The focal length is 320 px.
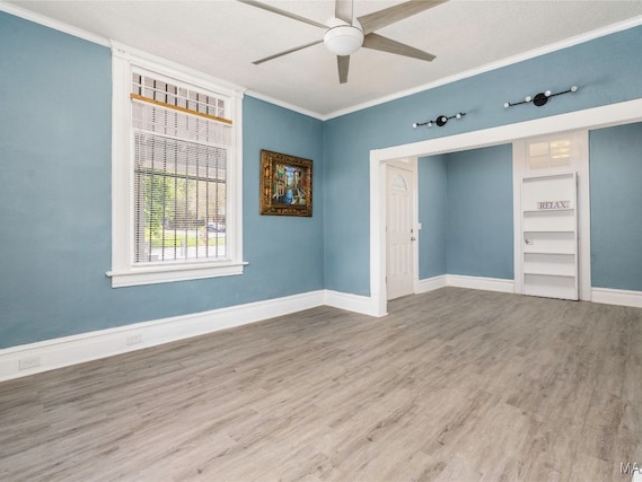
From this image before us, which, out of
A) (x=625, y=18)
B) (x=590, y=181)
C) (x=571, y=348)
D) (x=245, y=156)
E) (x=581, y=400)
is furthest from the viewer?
(x=590, y=181)

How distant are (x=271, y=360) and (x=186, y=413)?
0.98 meters

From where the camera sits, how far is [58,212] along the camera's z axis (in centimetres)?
297

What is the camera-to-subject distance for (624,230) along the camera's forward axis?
195 inches

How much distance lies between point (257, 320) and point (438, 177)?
16.2ft

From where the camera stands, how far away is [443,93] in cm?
390

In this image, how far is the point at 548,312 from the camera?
4633 millimetres

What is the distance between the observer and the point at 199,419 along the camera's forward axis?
213cm

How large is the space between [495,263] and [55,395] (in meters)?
6.87

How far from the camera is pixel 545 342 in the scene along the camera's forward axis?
3395 mm

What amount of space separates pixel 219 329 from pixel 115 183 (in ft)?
6.61

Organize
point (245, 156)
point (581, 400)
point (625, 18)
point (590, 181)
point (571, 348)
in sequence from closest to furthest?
point (581, 400) < point (625, 18) < point (571, 348) < point (245, 156) < point (590, 181)

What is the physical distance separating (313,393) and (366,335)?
144 cm

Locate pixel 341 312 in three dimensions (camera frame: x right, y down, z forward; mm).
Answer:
(322, 1090, 4832)

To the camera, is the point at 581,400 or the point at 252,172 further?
the point at 252,172

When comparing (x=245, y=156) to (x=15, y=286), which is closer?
(x=15, y=286)

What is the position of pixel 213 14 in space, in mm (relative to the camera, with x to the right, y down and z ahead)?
(-918, -1956, 2755)

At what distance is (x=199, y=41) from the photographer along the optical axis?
3176 millimetres

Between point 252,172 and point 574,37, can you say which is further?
point 252,172

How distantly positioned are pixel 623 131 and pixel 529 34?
139 inches

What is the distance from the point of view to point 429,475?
1579mm

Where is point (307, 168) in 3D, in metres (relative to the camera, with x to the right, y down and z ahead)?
(-0.21, -1.16, 5.06)

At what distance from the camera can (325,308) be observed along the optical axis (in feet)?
16.6
